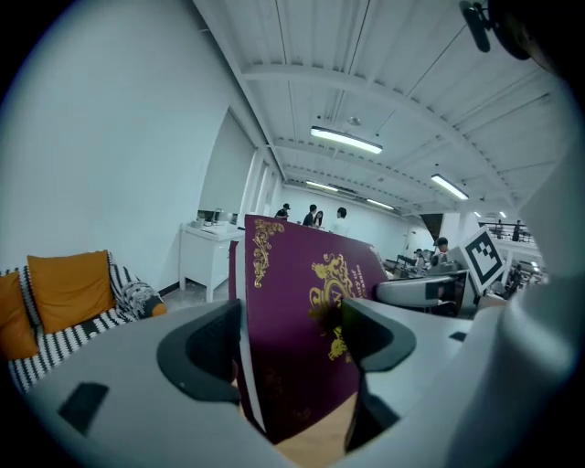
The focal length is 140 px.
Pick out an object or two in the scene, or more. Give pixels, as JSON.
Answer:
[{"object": "sofa", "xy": [63, 302]}]

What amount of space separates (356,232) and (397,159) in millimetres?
2874

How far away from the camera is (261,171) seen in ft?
12.16

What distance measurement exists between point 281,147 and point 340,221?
2.21 m

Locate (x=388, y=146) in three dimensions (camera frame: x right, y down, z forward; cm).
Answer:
(182.7, -163.3, 199.8)

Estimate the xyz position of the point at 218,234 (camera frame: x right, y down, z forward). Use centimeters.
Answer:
(-74.7, 0.6, 133.2)

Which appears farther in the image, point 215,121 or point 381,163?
point 381,163

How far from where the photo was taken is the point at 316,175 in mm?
4454

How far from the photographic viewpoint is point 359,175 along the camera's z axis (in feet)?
12.36

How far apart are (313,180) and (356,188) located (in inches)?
60.23

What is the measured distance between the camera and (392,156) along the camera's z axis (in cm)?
223.3

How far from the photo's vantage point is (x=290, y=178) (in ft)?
15.43

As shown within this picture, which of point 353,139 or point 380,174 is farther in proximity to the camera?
point 380,174

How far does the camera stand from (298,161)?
3946 mm

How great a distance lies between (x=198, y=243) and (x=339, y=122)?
2.70 metres

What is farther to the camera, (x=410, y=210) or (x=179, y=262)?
(x=410, y=210)

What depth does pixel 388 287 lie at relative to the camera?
0.13 meters

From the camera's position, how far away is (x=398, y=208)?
4.38 m
